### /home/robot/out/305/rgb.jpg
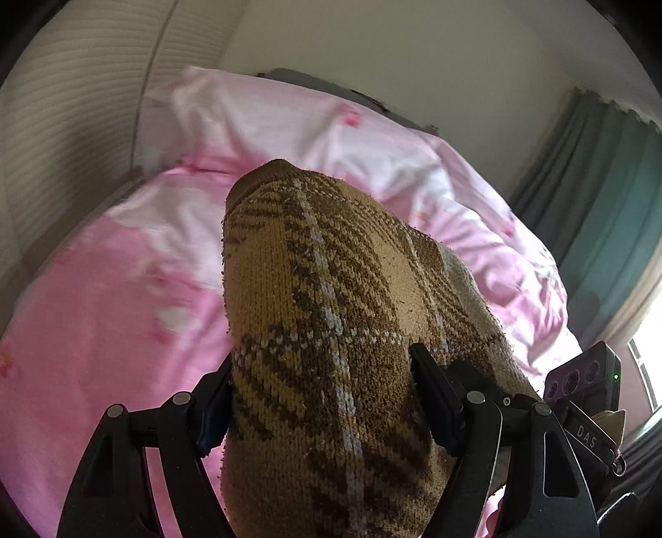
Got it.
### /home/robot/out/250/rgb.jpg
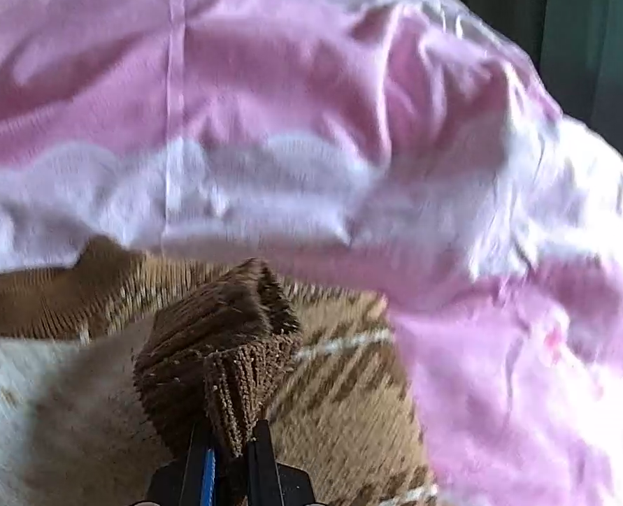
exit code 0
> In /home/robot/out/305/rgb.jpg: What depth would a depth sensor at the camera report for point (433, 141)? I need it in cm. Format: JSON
{"answer_cm": 57.5}
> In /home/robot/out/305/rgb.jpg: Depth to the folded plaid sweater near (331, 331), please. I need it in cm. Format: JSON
{"answer_cm": 8.5}
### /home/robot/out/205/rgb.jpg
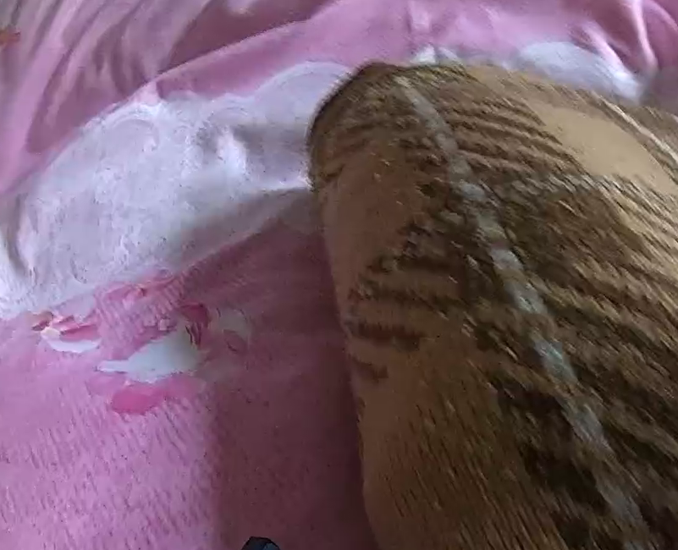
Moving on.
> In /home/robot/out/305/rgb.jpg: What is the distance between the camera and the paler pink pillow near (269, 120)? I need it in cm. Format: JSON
{"answer_cm": 42.9}
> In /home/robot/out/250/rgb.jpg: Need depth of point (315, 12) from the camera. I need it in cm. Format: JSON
{"answer_cm": 34.9}
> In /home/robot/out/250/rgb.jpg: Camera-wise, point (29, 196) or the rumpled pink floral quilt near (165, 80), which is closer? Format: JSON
{"answer": "point (29, 196)"}
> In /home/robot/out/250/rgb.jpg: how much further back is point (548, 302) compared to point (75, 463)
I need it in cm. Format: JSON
{"answer_cm": 18.3}
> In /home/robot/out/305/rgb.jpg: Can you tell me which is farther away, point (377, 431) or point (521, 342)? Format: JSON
{"answer": "point (521, 342)"}
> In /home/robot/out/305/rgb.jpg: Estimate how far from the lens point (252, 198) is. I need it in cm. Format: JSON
{"answer_cm": 12.2}
